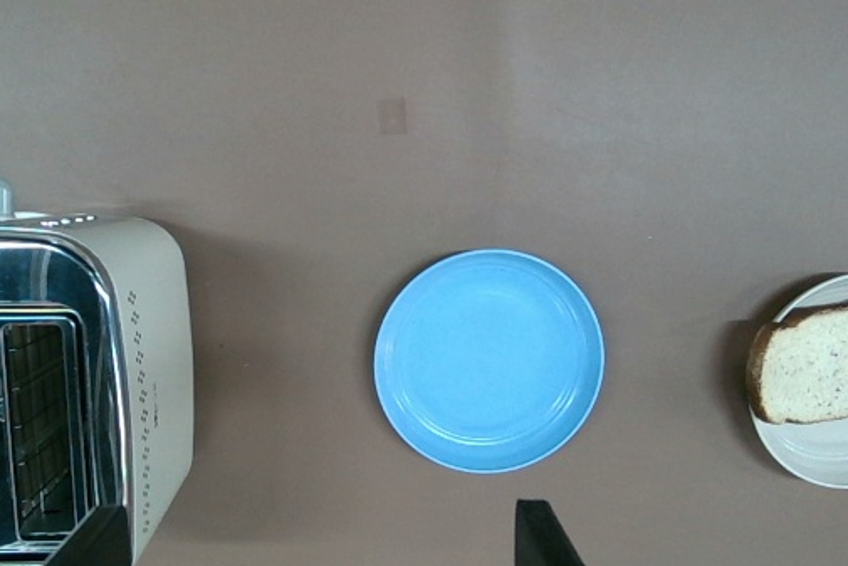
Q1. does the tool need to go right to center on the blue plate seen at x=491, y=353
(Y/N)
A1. Y

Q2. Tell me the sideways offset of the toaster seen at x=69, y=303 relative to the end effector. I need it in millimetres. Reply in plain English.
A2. Taken left-right from the claw, the toaster seen at x=69, y=303 is located 165mm to the left.

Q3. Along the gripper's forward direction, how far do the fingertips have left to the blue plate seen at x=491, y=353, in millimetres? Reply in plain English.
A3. Counting only the direction the gripper points, the blue plate seen at x=491, y=353 is ahead of the jaw tips by 406mm.

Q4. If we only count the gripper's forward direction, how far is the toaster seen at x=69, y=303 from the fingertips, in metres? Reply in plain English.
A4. The toaster seen at x=69, y=303 lies ahead of the gripper tips, along the gripper axis, by 0.218m.

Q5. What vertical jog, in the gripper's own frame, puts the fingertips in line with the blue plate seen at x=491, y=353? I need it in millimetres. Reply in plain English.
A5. The TCP, moving up or down in the gripper's own frame to center on the blue plate seen at x=491, y=353, needs to go 48mm down.

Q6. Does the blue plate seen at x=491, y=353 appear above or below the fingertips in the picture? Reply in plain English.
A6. In the picture, the blue plate seen at x=491, y=353 is above the fingertips.

